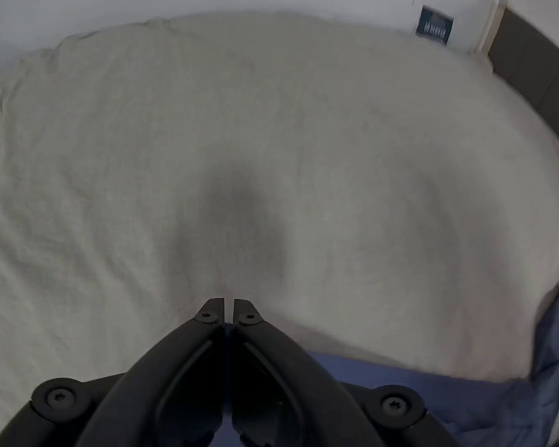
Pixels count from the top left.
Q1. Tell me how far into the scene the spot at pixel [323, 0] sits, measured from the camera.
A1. 505 mm

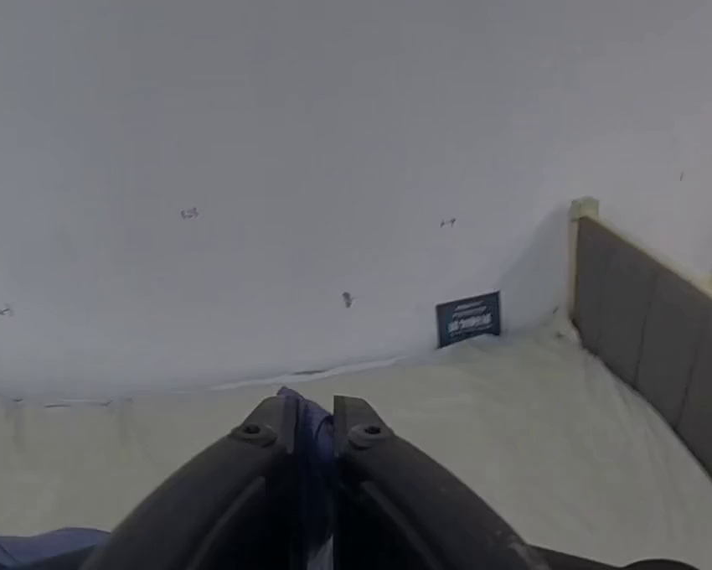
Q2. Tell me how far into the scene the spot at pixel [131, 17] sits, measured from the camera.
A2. 862 mm

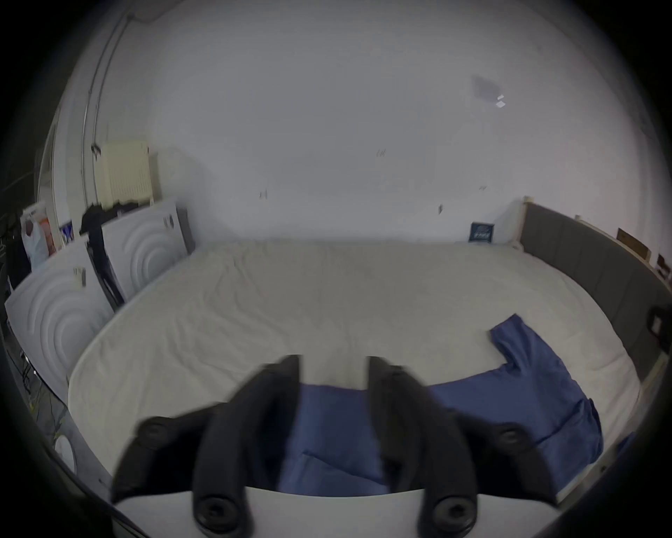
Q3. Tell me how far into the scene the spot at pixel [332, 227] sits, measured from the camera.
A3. 1070 mm

